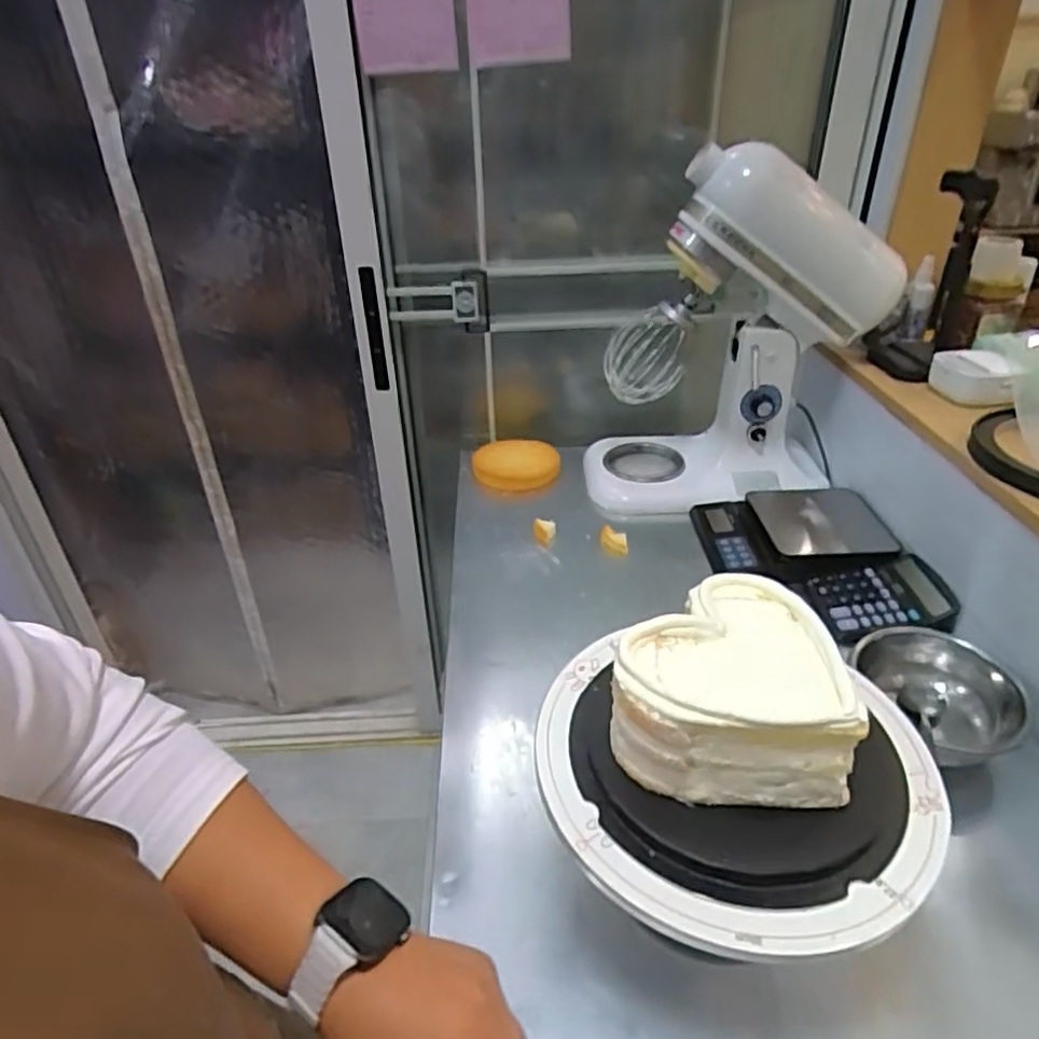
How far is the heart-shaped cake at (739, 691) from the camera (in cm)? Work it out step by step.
Opposite edges: (609, 725), (869, 725)
Physical size ≈ 19.0 cm
Size in the image = 869 − 609 = 260 px
Focal length ≈ 690 px
Depth = focal length × physical size / size in the image = 690 × 19.0 / 260 = 50.4 cm
